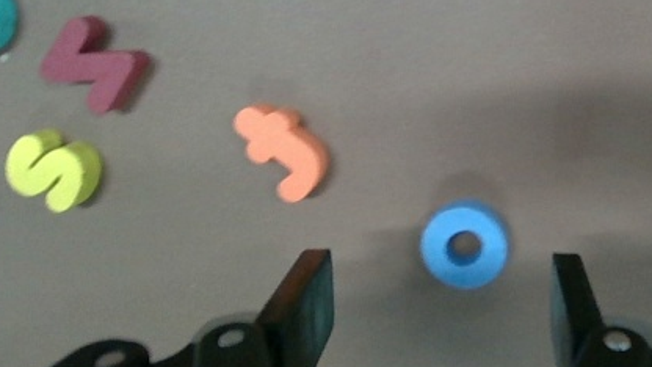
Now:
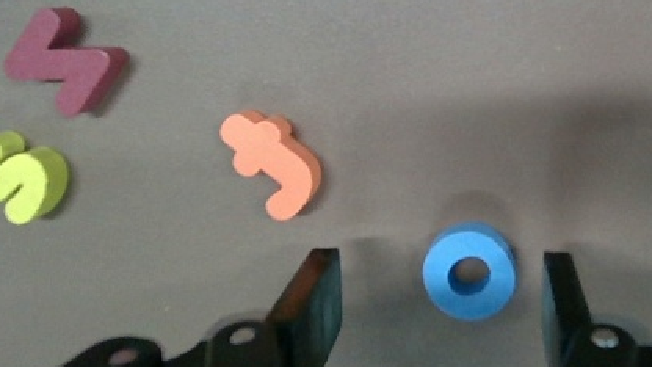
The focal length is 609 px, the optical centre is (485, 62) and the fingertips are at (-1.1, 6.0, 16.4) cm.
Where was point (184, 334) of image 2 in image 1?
[188, 326]
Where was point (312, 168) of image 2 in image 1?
[319, 154]
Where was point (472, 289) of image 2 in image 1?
[468, 259]
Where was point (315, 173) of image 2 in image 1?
[322, 159]
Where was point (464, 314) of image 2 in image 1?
[461, 283]
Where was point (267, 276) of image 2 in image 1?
[278, 256]
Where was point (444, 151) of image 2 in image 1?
[439, 135]
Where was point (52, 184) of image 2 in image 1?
[87, 175]
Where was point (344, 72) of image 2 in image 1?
[345, 66]
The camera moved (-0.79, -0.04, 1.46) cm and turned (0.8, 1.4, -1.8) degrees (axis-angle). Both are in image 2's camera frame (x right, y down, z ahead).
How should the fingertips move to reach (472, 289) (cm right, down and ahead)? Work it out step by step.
Same point in image 1: (468, 259)
Lens distortion: small
With the camera's turn undone = (468, 259) rotated by (-0.8, -1.4, 1.8) degrees = (447, 268)
Shift in x = 447 - 472 = -25 px
Pixels from centre = 447 - 485 = -38 px
Depth = (focal length * move right - pixels from centre * move ahead) / shift = (609 * (-0.79) - (-38) * 1.46) / (-25) = (-481.11 - (-55.48)) / (-25) = -425.63 / (-25) = 17.0 cm
Right of the camera = (x - centre x) * depth / focal length = (472 - 485) * 17.0 / 609 = -0.4 cm
Down from the camera = (y - centre y) * depth / focal length = (289 - 62) * 17.0 / 609 = 6.3 cm
From the fingertips = (right, down, depth) - fingertips = (-0.4, 6.3, 17.0) - (-1.1, 6.0, 16.4) = (0.7, 0.3, 0.6) cm
If I closed now, would that point be between the fingertips? maybe
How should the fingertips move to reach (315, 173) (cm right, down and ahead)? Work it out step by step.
Same point in image 1: (322, 159)
Lens distortion: small
With the camera's turn undone = (322, 159) rotated by (-0.8, -1.4, 1.8) degrees = (302, 163)
Shift in x = 302 - 315 = -13 px
Pixels from centre = 302 - 485 = -183 px
Depth = (focal length * move right - pixels from centre * move ahead) / shift = (609 * (-0.79) - (-183) * 1.46) / (-13) = (-481.11 - (-267.18)) / (-13) = -213.93 / (-13) = 16.5 cm
Right of the camera = (x - centre x) * depth / focal length = (315 - 485) * 16.5 / 609 = -4.6 cm
Down from the camera = (y - centre y) * depth / focal length = (173 - 62) * 16.5 / 609 = 3.0 cm
From the fingertips = (right, down, depth) - fingertips = (-4.6, 3.0, 16.5) - (-1.1, 6.0, 16.4) = (-3.5, -3.0, 0.1) cm
If I closed now, would that point be between the fingertips? no
